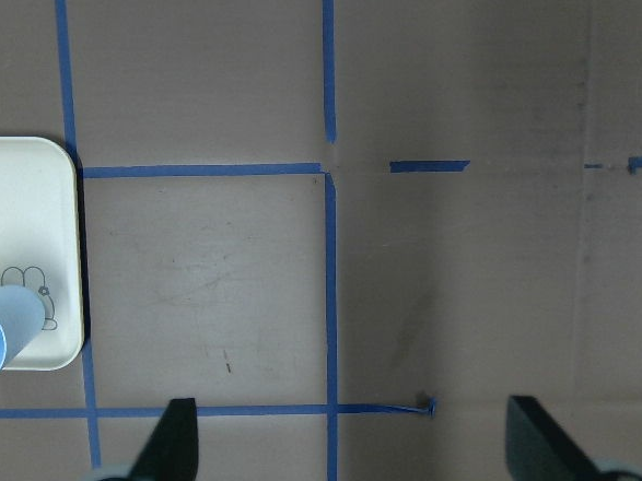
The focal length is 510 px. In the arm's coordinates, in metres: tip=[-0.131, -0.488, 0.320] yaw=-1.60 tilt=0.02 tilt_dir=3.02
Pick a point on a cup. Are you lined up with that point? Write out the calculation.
Cup: at (4, 316)
Going straight down, the gripper lands at: (329, 236)
Error right in the picture ≈ -0.273 m
Error up in the picture ≈ -0.054 m
Picture right, in the arm's axes = (cos(yaw), sin(yaw)) = (cos(-1.60), sin(-1.60)) = (-0.029, -1.000)
Picture up, in the arm's axes = (-sin(yaw), cos(yaw)) = (1.000, -0.029)
Move = error right × picture right + error up × picture up = -0.273 × (-0.029, -1.000) + (-0.054) × (1.000, -0.029) = (-0.046, 0.275) m
Goal = tip + move = (-0.131, -0.488) + (-0.046, 0.275) = (-0.177, -0.213) m
Distance to move = √((-0.046)² + 0.275²) = 0.279 m
Lined up (within 0.02 m)? 0.279 ≥ 0.02, so no
